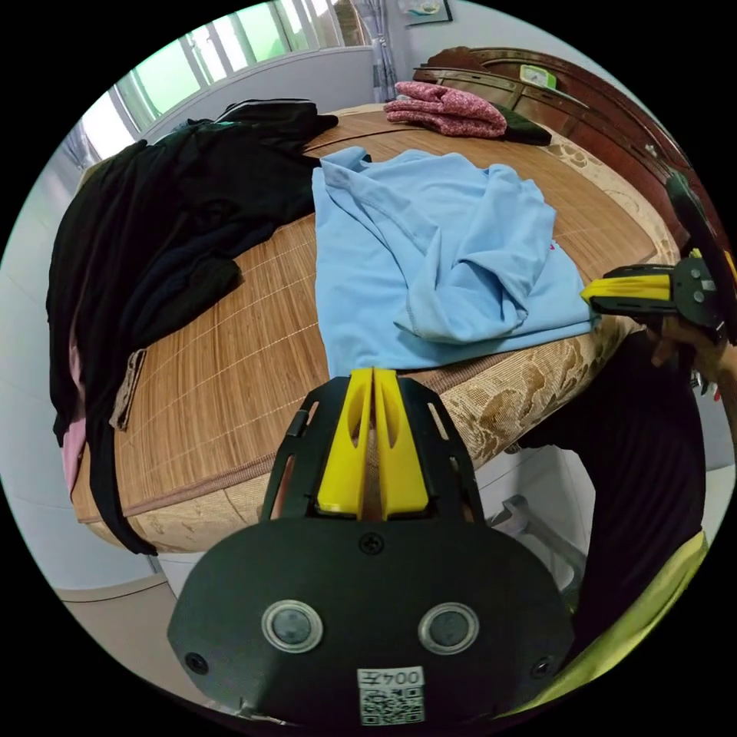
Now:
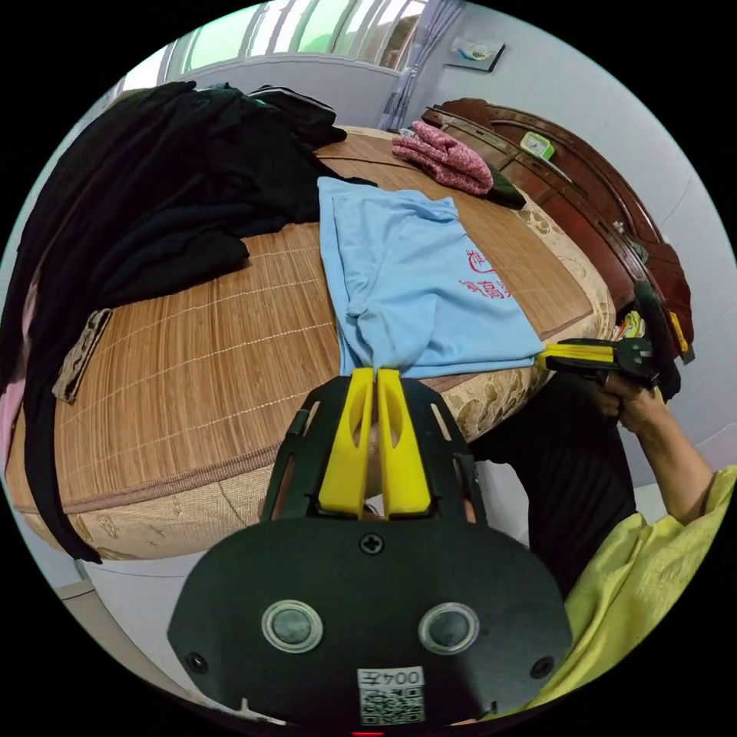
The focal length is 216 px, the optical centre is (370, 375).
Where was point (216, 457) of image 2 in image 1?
[219, 468]
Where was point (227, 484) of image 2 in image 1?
[230, 491]
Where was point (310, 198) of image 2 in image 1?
[297, 195]
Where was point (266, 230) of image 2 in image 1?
[257, 241]
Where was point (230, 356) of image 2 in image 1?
[228, 375]
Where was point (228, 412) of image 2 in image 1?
[227, 428]
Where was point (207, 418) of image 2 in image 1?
[213, 433]
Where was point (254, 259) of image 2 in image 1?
[246, 274]
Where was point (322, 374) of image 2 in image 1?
[305, 381]
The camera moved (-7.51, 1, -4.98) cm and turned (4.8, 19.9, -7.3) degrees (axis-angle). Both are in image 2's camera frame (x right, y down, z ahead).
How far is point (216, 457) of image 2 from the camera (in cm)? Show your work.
Same point in image 1: (219, 468)
Lens distortion: too large to triangulate
Depth ≈ 15.2 cm
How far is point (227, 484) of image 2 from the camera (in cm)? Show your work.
Same point in image 1: (230, 491)
Lens distortion: too large to triangulate
Depth ≈ 15.0 cm
